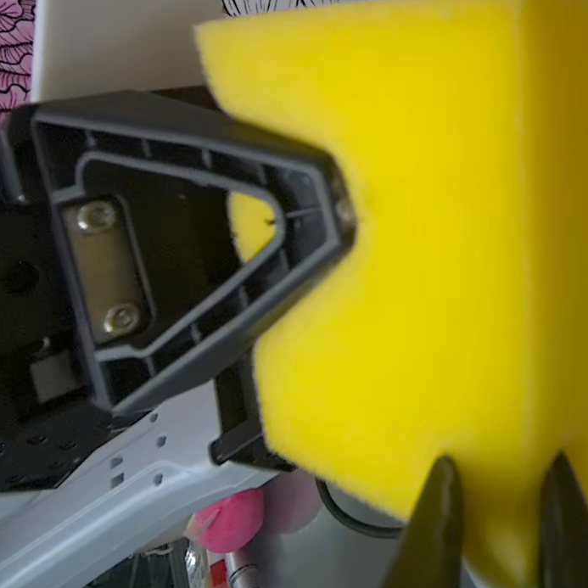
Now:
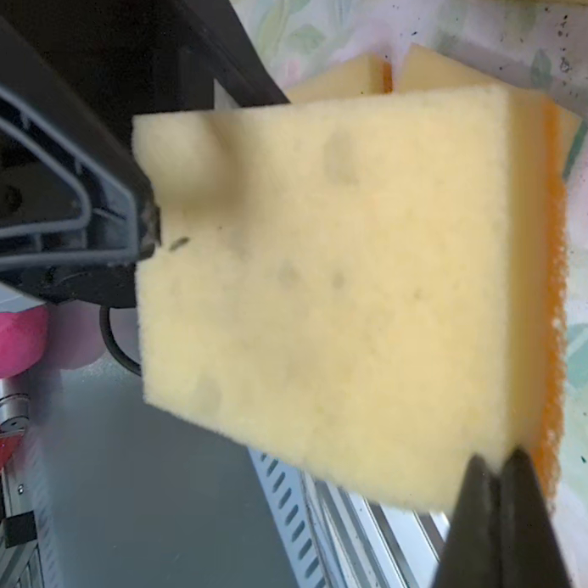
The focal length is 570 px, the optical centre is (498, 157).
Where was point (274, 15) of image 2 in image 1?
hidden
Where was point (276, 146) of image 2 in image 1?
moved
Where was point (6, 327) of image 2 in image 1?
[229, 500]
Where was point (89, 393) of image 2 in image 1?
[308, 555]
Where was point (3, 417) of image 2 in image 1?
out of view
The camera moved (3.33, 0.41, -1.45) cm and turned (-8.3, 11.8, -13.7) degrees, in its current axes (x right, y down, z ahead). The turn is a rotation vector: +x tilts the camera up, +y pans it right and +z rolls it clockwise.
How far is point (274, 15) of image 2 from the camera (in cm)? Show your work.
Same point in image 1: hidden, so can't triangulate
Depth ≈ 45.3 cm
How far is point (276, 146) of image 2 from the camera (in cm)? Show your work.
Same point in image 1: it moved, so can't triangulate
Depth ≈ 11.0 cm
